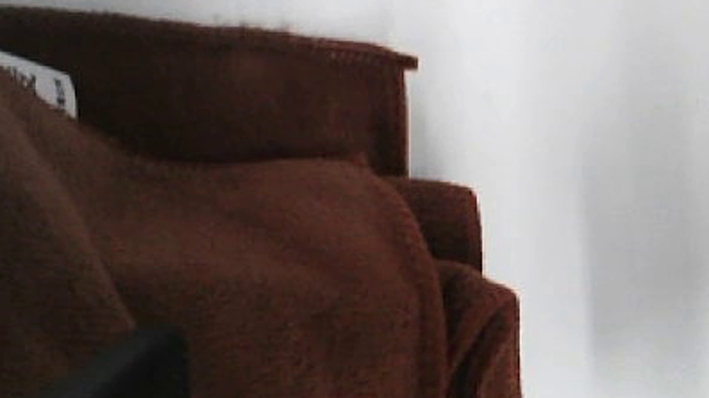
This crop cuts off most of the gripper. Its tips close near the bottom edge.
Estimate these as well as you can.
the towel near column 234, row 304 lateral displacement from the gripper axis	45 millimeters left
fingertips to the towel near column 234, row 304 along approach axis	43 millimeters
